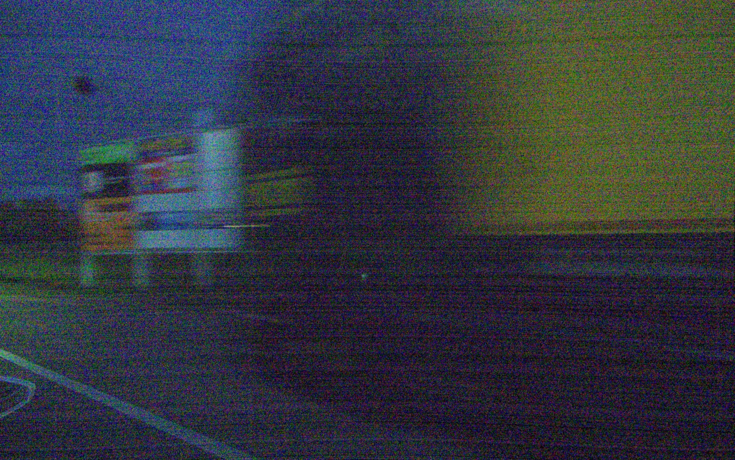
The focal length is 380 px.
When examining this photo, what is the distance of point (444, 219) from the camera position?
104 inches

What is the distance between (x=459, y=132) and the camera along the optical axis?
398 cm

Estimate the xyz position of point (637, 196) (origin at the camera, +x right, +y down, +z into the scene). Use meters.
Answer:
(1.45, -0.21, 2.03)

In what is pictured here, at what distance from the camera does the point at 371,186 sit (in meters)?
2.97

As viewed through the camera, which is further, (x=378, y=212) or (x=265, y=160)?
(x=265, y=160)

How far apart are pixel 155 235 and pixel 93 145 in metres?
3.34

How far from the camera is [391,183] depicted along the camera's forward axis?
2870mm

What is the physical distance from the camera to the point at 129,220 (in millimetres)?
10055

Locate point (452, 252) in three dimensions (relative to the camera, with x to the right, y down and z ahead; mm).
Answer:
(583, 103, 2592)

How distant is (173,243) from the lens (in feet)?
31.3

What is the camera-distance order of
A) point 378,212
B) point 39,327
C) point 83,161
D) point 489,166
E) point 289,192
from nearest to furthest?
point 489,166, point 378,212, point 289,192, point 39,327, point 83,161

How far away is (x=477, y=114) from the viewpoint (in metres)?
2.48

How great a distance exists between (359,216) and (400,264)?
0.50 metres

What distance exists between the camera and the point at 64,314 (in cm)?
762

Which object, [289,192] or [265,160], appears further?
[265,160]

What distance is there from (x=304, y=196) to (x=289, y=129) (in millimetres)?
626

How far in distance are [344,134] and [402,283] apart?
1.25 meters

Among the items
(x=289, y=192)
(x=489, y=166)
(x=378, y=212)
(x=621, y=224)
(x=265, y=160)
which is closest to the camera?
(x=621, y=224)

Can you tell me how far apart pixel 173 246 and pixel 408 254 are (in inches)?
337

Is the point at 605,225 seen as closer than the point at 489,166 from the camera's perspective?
Yes

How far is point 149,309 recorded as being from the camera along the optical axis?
25.8 feet

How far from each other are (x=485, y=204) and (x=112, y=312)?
820cm

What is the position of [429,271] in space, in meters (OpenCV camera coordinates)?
(0.45, 0.24, 2.71)
